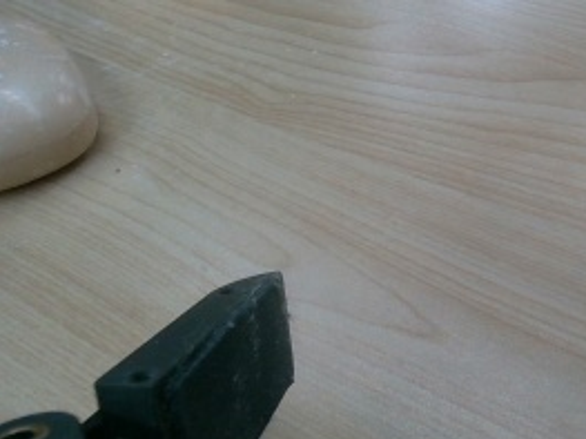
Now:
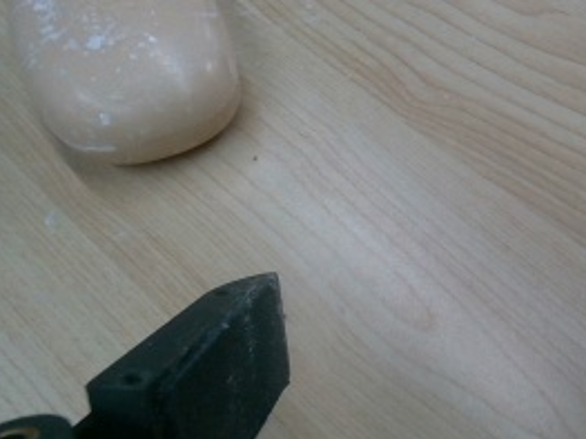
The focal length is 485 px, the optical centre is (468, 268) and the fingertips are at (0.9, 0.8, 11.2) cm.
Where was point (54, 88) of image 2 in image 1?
out of view
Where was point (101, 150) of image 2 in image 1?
out of view
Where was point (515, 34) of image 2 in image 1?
[353, 43]
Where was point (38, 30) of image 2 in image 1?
out of view
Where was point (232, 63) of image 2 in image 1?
[86, 95]
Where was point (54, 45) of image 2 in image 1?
out of view
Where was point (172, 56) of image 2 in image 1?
[18, 86]
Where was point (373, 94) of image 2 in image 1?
[226, 105]
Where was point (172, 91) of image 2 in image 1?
[20, 114]
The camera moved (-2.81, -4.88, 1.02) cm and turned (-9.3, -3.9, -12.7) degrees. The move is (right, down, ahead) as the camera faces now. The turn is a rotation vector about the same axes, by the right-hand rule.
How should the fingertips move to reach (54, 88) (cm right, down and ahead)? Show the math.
Match in image 1: out of view, so can't triangulate
Depth ≈ 12.9 cm
Right of the camera = (x − centre x) × depth ÷ focal length = (54 − 468) × 12.9 ÷ 485 = -11.0 cm
Down from the camera = (y − centre y) × depth ÷ focal length = (88 − 268) × 12.9 ÷ 485 = -4.8 cm
Offset = (right, down, depth) − fingertips = (-11.0, -4.8, 12.9) − (0.9, 0.8, 11.2) = (-11.9, -5.6, 1.7) cm
Between the fingers? no
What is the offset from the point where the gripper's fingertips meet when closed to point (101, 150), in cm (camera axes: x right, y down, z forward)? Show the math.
Match in image 1: out of view, so can't triangulate
Depth ≈ 13.2 cm
Right of the camera = (x − centre x) × depth ÷ focal length = (101 − 468) × 13.2 ÷ 485 = -10.0 cm
Down from the camera = (y − centre y) × depth ÷ focal length = (150 − 268) × 13.2 ÷ 485 = -3.2 cm
Offset = (right, down, depth) − fingertips = (-10.0, -3.2, 13.2) − (0.9, 0.8, 11.2) = (-10.9, -4.0, 2.0) cm
Between the fingers? no
